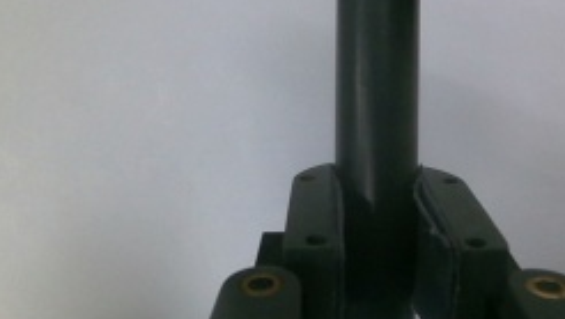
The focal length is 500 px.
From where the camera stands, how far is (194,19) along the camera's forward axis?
0.251 meters

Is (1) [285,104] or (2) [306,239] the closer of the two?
(2) [306,239]

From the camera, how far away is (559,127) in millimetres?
169

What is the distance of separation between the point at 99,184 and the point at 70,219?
0.018 meters

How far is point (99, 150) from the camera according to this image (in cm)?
22.3

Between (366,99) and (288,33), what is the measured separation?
15.5 cm

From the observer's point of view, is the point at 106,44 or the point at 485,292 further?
the point at 106,44

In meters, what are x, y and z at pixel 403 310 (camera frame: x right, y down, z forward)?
(0.021, 0.026, 0.083)

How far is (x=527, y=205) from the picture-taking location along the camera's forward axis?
158 mm

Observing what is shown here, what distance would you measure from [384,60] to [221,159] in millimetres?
129

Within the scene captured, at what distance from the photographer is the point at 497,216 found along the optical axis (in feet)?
0.520

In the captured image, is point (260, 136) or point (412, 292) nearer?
point (412, 292)

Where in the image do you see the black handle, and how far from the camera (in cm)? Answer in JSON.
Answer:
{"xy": [375, 189], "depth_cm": 8.2}

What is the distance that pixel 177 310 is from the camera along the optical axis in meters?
0.174

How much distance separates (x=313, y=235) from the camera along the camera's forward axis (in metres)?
0.068

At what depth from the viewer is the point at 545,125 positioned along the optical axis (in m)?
0.170

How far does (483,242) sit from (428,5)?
17.3 centimetres

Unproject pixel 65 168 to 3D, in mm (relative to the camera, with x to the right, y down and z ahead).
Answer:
(-92, 4, 223)
